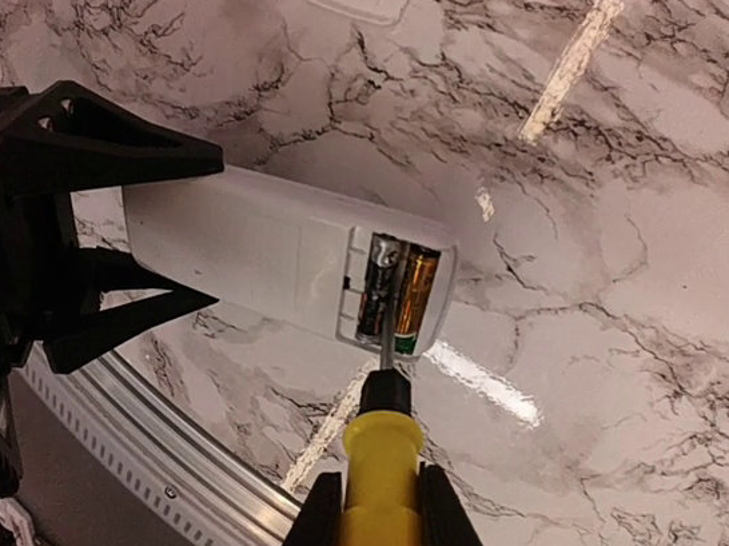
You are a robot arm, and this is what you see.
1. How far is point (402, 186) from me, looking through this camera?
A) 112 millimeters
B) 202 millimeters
B) 202 millimeters
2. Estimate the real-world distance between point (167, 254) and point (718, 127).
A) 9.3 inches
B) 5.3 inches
A) 9.3 inches
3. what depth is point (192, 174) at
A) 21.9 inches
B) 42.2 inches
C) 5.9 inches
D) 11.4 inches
C) 5.9 inches
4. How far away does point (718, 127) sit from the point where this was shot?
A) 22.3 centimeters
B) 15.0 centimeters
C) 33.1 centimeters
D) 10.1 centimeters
B) 15.0 centimeters
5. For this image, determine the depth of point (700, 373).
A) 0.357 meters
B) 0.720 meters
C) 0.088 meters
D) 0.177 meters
D) 0.177 meters
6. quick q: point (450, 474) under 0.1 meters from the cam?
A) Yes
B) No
B) No
